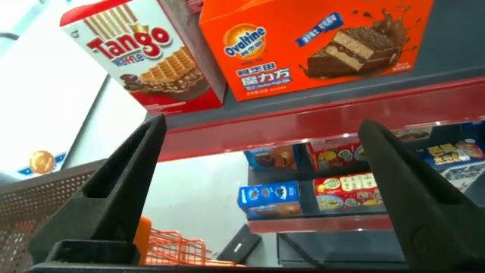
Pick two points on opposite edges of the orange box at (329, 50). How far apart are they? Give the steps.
True span ≈ 17.4 cm
Edge pixels: (212, 50), (417, 50)
Span in the image = 417 - 212 = 205 px
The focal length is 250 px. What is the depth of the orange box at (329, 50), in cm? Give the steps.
Depth = focal length * true span / span in the image = 250 * 17.4 / 205 = 21.2 cm
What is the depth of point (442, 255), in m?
0.074
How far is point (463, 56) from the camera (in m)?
0.222
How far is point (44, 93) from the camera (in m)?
1.535
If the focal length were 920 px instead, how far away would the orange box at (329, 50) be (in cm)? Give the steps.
Depth = focal length * true span / span in the image = 920 * 17.4 / 205 = 78.1 cm
